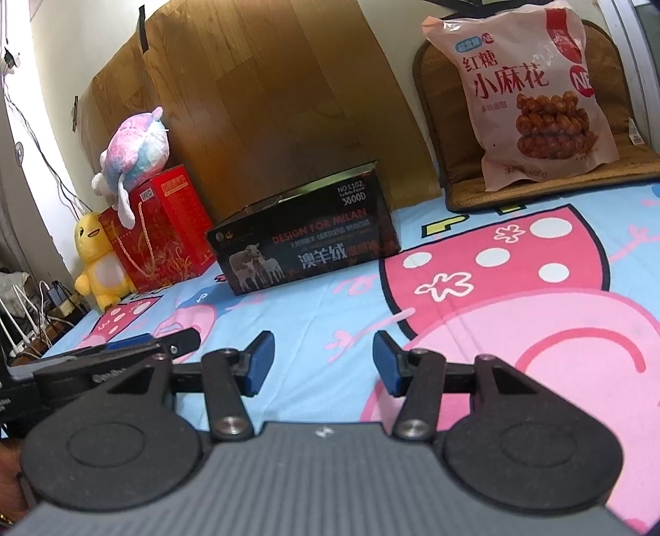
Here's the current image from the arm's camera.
Between point (x=555, y=212) and point (x=380, y=494), which is at greater depth?
Answer:
point (x=555, y=212)
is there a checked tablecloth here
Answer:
No.
How much distance lies between the pink snack bag at (x=532, y=90) and point (x=353, y=281), point to point (inches)? Leave out the unit. Don't guess: give 'unknown' if it isn't shown.
Answer:
11.1
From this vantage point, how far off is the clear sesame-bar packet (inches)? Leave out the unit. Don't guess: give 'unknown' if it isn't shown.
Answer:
unknown
From the camera, how far is point (x=349, y=302) (inches)? Leave out the unit.
Answer:
8.4
